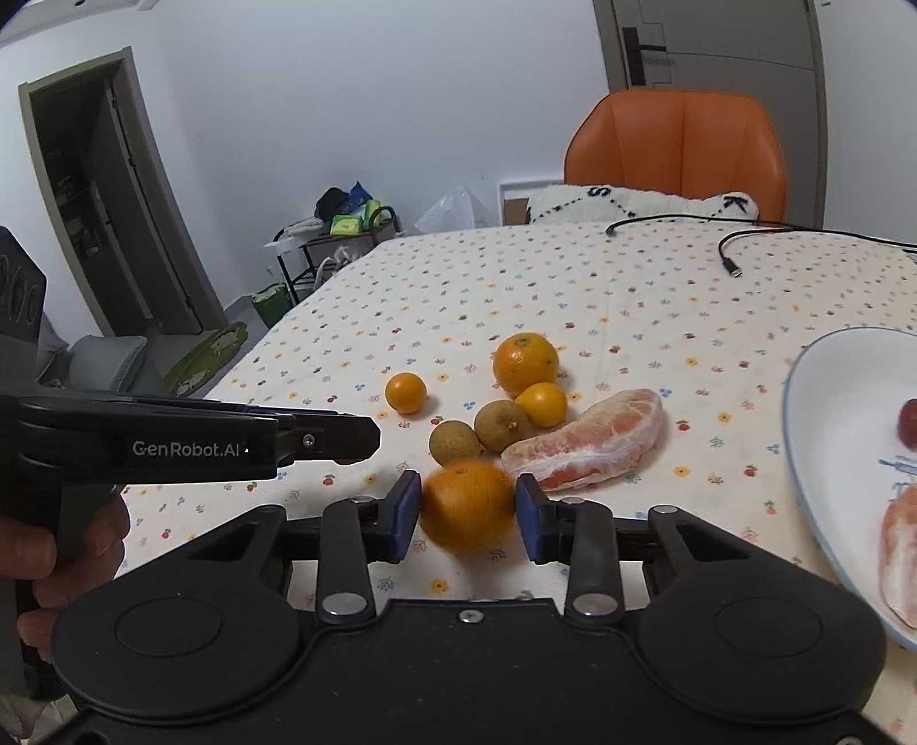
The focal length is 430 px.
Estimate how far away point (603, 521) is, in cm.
8.6
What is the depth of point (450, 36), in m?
1.282
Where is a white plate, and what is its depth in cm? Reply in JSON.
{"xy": [835, 461], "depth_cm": 15.4}
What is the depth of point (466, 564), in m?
0.175
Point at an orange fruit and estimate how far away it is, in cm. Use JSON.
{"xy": [526, 360], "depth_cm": 23.8}
